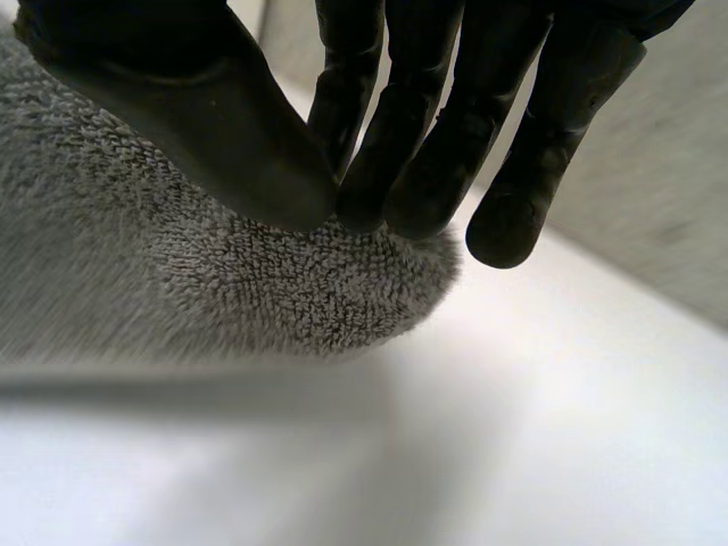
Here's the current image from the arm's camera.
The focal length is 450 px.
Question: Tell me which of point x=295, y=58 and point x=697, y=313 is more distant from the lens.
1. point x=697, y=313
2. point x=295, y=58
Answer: 2.

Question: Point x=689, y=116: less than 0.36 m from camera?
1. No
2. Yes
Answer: 1.

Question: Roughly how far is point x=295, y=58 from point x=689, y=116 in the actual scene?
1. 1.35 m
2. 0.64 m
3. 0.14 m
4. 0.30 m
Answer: 2.

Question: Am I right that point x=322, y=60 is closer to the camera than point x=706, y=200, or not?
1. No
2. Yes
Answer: 1.

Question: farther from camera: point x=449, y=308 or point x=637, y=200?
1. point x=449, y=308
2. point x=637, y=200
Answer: 2.

